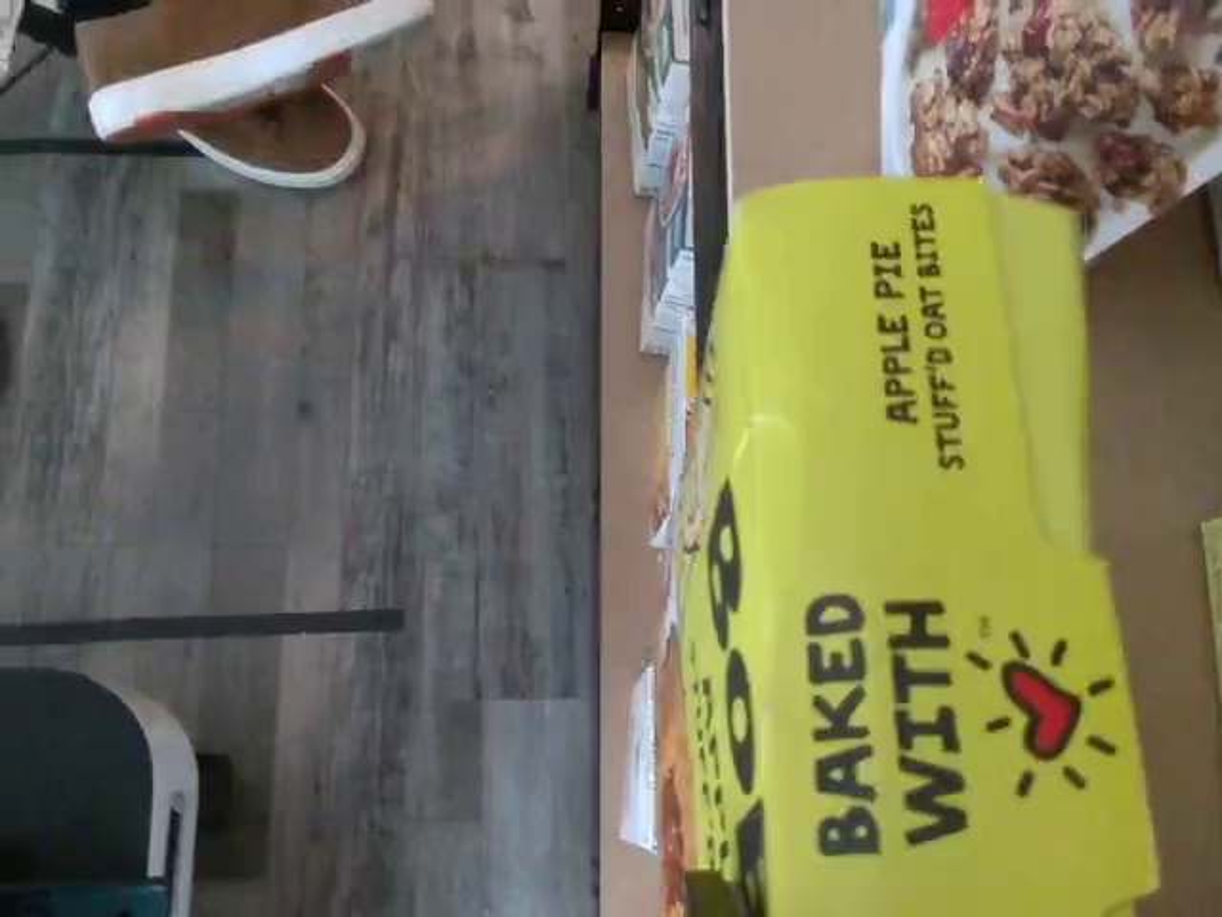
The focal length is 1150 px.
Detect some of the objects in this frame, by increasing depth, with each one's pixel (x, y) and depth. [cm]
1. granola food package: [1108, 111]; 25.9 cm
2. white food box: [638, 812]; 80.6 cm
3. white food box: [669, 262]; 89.9 cm
4. white food box: [659, 67]; 91.7 cm
5. brown shoe: [153, 69]; 98.8 cm
6. brown shoe: [306, 140]; 111.4 cm

